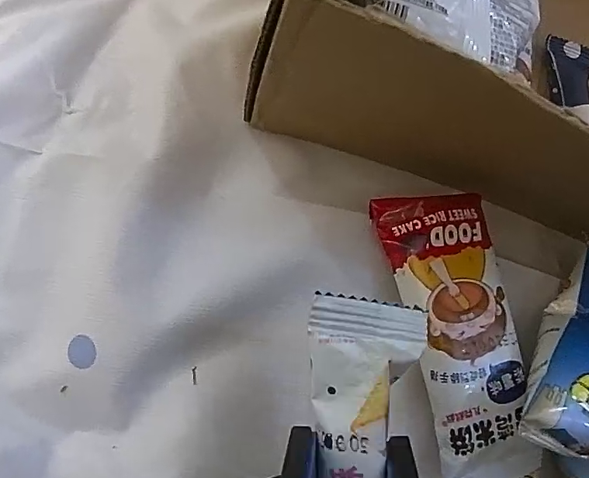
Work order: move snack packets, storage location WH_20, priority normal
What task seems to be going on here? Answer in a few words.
Picking up a snack packet
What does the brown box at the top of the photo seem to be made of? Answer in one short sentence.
It seems to be made of cardboard.
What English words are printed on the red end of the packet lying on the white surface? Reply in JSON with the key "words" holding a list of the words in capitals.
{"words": ["FOOD", "SWEET", "RICE", "CAKE"]}
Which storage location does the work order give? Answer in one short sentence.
The storage location is WH_20.
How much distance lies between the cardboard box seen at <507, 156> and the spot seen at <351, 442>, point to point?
Roughly 8.6 centimeters in a straight line.
